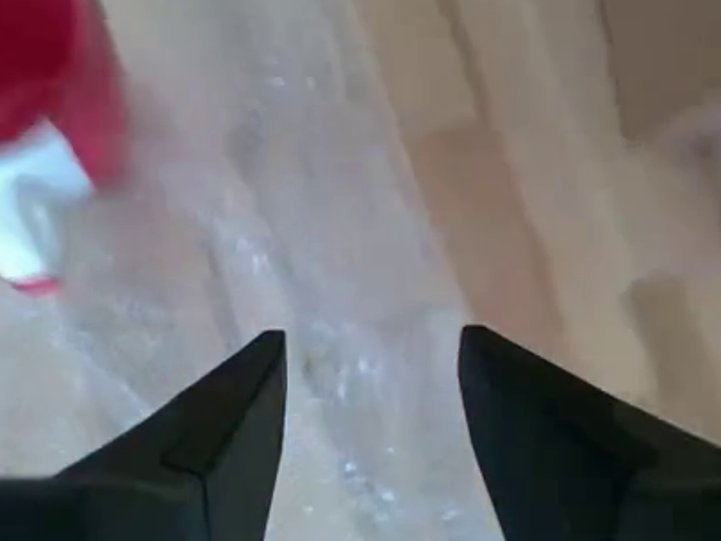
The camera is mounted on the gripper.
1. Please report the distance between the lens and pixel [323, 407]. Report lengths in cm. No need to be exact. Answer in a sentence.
The camera sees pixel [323, 407] at a depth of 27 cm.
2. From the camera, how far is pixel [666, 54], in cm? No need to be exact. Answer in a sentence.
From the viewpoint of this photo, pixel [666, 54] is 29 cm away.
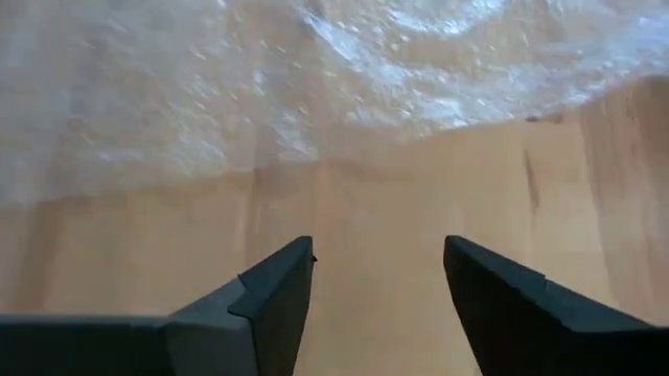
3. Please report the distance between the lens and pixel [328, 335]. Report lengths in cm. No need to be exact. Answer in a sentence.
The camera sees pixel [328, 335] at a depth of 17 cm.
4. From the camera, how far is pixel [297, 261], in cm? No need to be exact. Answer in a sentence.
From the viewpoint of this photo, pixel [297, 261] is 8 cm away.
